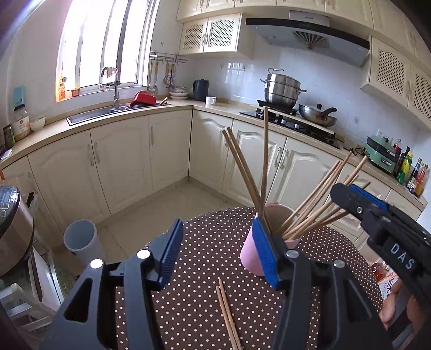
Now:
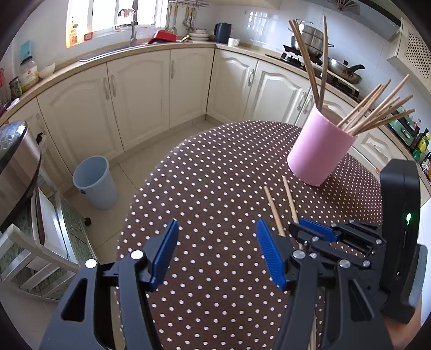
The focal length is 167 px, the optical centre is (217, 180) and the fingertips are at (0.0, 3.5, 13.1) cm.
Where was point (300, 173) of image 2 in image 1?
[249, 268]
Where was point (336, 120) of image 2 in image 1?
[284, 216]
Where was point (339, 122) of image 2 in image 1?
[284, 221]
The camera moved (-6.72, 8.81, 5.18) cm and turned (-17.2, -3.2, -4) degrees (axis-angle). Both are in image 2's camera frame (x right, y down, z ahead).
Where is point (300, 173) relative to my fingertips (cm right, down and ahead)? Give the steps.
In image 1: (249, 268)
Lens distortion: too large to triangulate
Depth by eye ≈ 24.2 cm
Right of the camera ≈ 13.3 cm
Down from the camera ≈ -1.1 cm
Offset = (right, down, depth) − fingertips = (13.3, -1.1, 24.2) − (0.0, 3.5, 13.1) = (13.3, -4.6, 11.1) cm
Would the fingertips close on that exact spot? no
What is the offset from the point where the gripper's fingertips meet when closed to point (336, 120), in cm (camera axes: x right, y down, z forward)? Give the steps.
In image 1: (284, 216)
Lens distortion: too large to triangulate
Depth by eye ≈ 20.7 cm
Right of the camera ≈ 19.6 cm
Down from the camera ≈ -9.8 cm
Offset = (right, down, depth) − fingertips = (19.6, -9.8, 20.7) − (0.0, 3.5, 13.1) = (19.6, -13.3, 7.6) cm
Would the fingertips close on that exact spot? no
